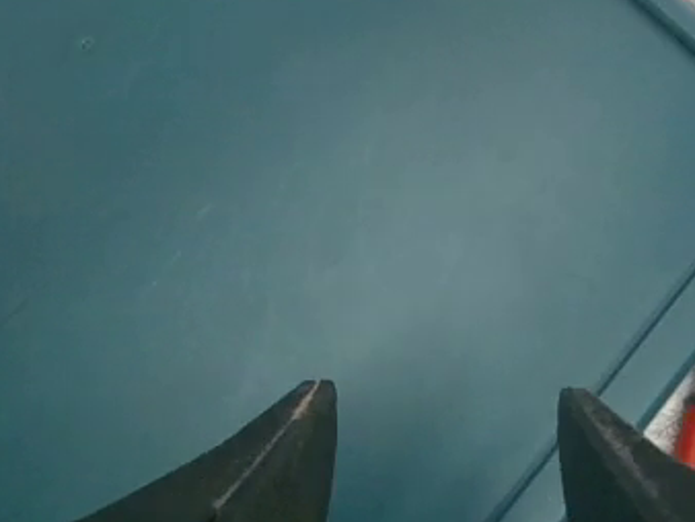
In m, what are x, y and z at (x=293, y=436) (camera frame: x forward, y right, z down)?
(0.115, -0.007, 0.025)

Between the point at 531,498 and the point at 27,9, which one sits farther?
the point at 27,9

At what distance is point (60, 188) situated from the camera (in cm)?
19.7

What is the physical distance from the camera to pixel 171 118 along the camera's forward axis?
0.658ft

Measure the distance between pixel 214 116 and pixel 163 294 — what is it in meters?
0.045

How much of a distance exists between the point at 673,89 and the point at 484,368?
0.089 meters

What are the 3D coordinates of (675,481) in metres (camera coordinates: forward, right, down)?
(0.091, 0.039, 0.026)

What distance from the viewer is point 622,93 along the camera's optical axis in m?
0.203

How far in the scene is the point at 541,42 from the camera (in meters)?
0.206

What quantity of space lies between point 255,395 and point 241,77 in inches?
3.03

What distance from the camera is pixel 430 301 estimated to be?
19.2cm

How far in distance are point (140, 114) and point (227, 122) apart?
0.020m

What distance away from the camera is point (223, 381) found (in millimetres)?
188

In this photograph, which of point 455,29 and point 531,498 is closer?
point 531,498

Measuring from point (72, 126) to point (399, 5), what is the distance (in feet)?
0.277

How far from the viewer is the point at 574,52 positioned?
0.673 feet

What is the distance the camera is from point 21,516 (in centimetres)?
18.2

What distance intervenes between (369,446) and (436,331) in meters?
0.031

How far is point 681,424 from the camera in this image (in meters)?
0.342

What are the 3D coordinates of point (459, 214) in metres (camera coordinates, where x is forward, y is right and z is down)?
(0.197, 0.028, -0.011)
